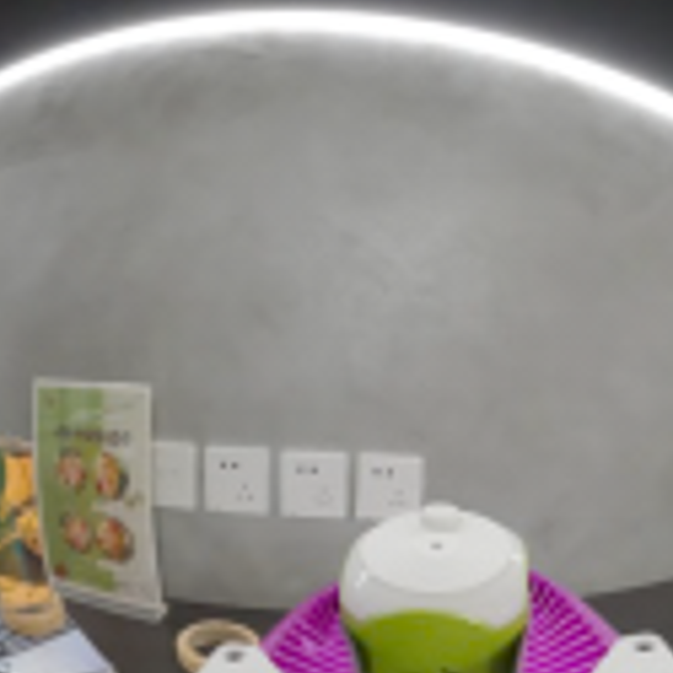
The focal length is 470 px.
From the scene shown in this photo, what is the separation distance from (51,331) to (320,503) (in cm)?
48.4

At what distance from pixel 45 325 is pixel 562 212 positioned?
2.704ft

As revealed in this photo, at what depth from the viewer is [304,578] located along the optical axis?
1.908 ft

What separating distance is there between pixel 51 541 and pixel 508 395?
2.318ft

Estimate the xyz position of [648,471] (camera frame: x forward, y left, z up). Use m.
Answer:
(0.607, -0.491, -0.208)

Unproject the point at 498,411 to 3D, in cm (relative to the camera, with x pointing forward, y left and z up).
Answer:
(61.8, -22.1, -10.3)

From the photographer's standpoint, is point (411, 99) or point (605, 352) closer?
point (605, 352)

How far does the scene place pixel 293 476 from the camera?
59.8 cm

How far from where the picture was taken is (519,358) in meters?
0.630

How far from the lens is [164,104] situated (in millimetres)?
682

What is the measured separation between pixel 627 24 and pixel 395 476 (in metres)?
0.920

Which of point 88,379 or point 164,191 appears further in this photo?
point 164,191

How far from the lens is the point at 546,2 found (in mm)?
628

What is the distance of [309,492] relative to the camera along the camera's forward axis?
0.596m

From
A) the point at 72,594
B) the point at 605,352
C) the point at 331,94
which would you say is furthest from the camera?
the point at 331,94

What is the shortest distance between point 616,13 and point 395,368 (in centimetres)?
79.0

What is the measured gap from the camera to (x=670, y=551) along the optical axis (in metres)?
0.586

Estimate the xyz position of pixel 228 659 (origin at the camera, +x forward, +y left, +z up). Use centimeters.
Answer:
(9.0, 2.9, -7.4)

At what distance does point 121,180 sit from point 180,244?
171mm

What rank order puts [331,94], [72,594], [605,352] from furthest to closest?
[331,94]
[605,352]
[72,594]

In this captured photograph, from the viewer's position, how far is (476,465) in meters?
0.607

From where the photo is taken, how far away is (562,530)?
594mm

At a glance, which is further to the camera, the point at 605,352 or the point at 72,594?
the point at 605,352
